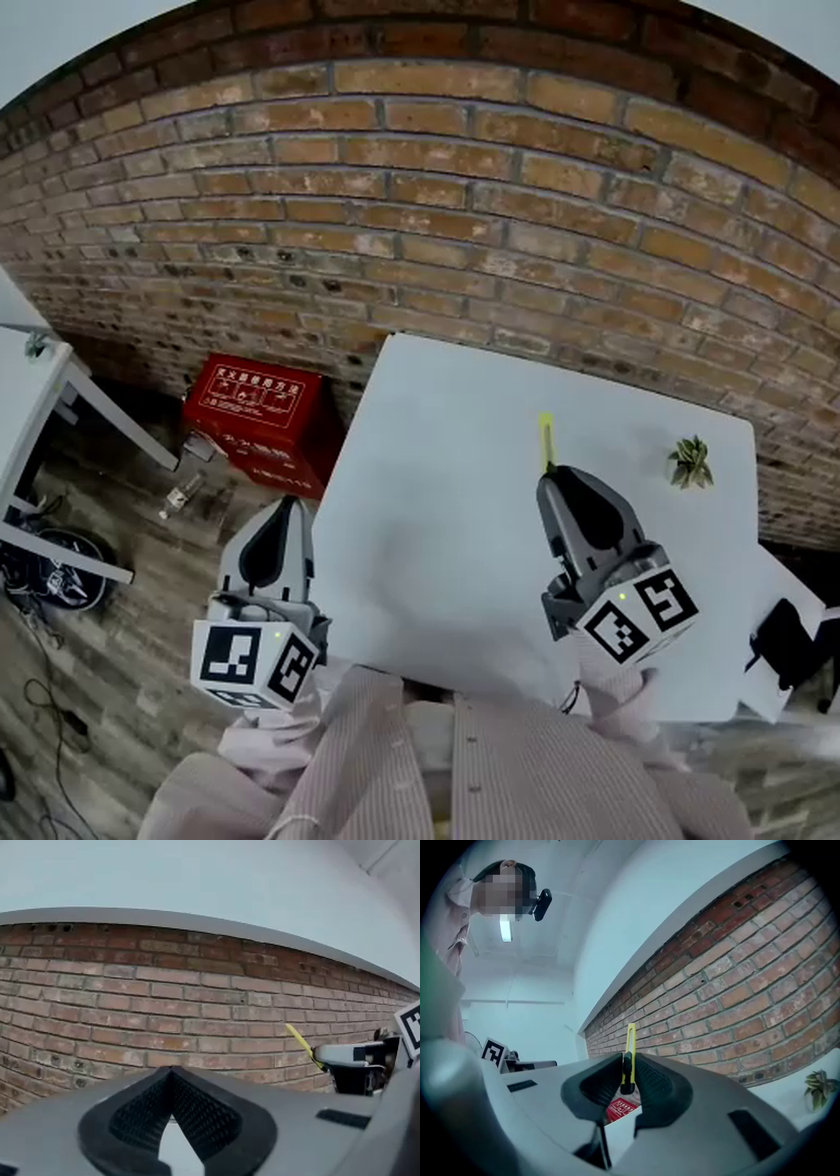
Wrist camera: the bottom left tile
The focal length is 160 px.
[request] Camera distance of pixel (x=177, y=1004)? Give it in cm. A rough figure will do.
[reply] 56 cm
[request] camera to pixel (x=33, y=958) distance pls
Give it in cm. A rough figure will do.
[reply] 39 cm
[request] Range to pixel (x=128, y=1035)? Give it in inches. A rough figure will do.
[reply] 20 in
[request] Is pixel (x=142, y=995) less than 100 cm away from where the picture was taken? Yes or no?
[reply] yes
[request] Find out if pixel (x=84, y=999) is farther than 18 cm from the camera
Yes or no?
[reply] yes
